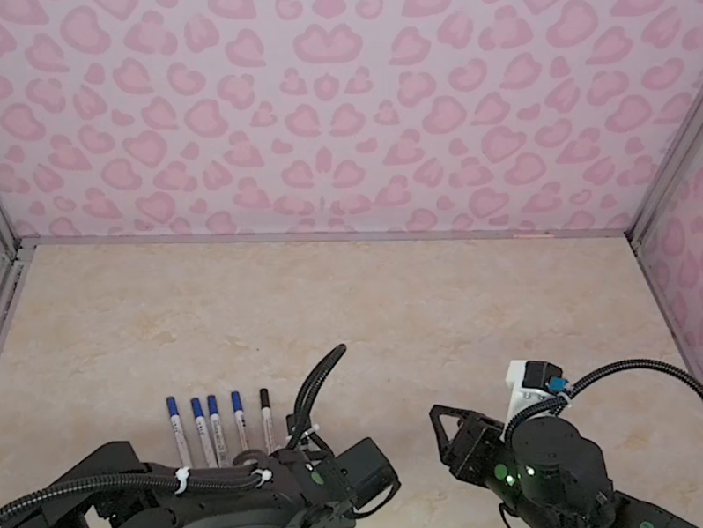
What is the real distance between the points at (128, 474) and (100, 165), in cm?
75.5
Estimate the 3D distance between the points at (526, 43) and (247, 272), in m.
0.58
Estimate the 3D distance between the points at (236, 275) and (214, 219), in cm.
12.8
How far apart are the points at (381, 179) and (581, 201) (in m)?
0.38
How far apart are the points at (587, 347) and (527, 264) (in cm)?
19.6
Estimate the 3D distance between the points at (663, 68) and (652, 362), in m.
0.59
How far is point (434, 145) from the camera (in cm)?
111.7
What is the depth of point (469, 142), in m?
1.11
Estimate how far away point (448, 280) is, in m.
1.17
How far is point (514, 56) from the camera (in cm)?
100.1
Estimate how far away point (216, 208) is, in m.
1.22
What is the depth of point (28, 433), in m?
0.99
